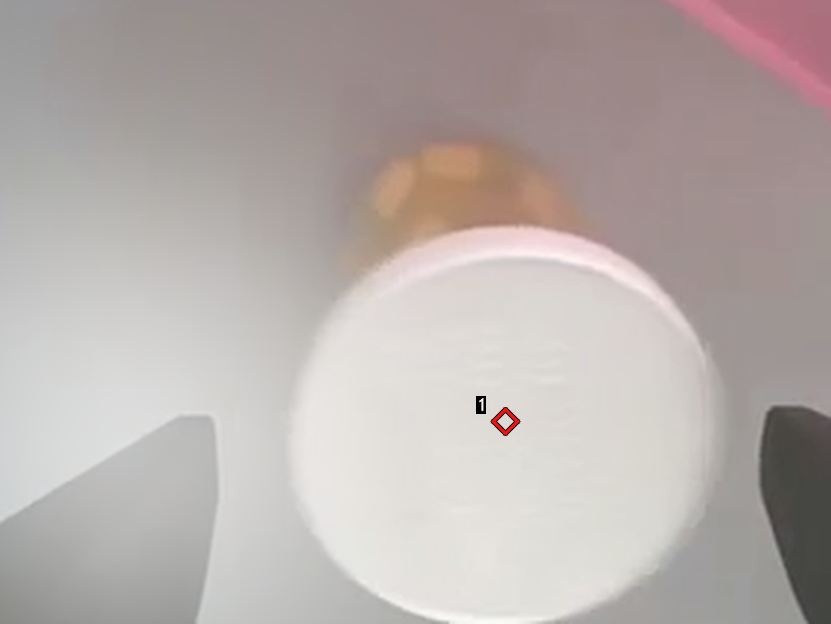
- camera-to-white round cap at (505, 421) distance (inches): 4
